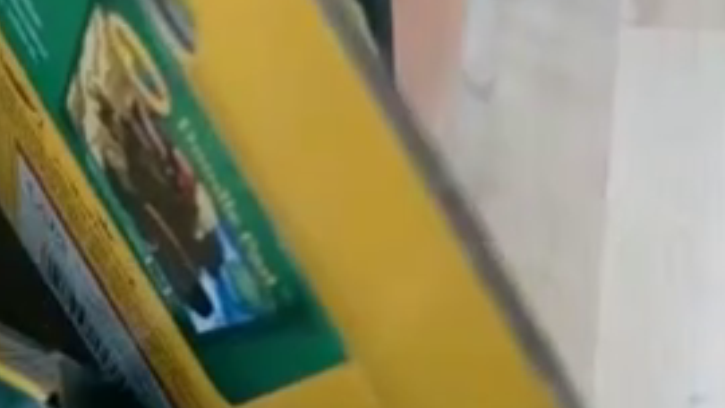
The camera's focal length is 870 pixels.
Query: Give me the depth of the spot at (584, 382). Use centimetres. Return JSON.
Result: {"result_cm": 32.2}
Query: Tell me the distance from the viewpoint to the spot at (645, 71). Use centimetres. Return JSON.
Result: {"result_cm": 37.0}
Query: Tell me the distance from the viewpoint to the spot at (597, 114). Use centimetres. Return JSON.
Result: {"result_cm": 36.5}
Query: For this image, determine the depth of the spot at (710, 259). Use centimetres. Return JSON.
Result: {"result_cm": 33.6}
Query: Give the depth of the spot at (570, 79) relative to the camera. Use centimetres. Return JSON.
Result: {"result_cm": 37.2}
Query: Report the depth value at the spot at (514, 140). Use centimetres. Return JSON.
Result: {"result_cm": 36.4}
